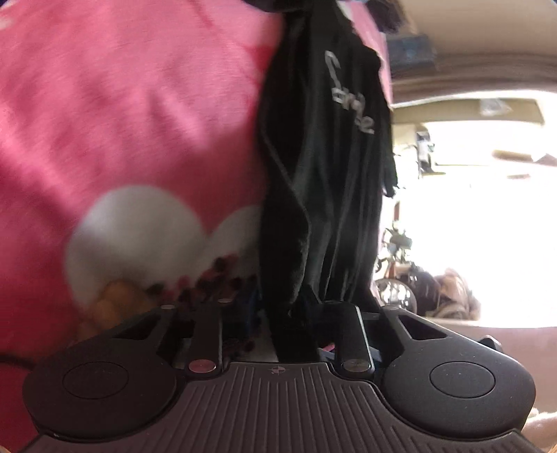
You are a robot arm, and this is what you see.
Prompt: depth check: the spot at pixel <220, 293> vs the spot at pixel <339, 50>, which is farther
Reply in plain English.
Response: For the spot at pixel <220, 293> versus the spot at pixel <339, 50>, the deeper object is the spot at pixel <339, 50>.

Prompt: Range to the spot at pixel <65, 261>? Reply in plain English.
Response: In camera coordinates, the spot at pixel <65, 261> has a depth of 7.8 centimeters.

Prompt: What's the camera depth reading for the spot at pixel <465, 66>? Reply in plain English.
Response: In camera coordinates, the spot at pixel <465, 66> has a depth of 121.2 centimeters.

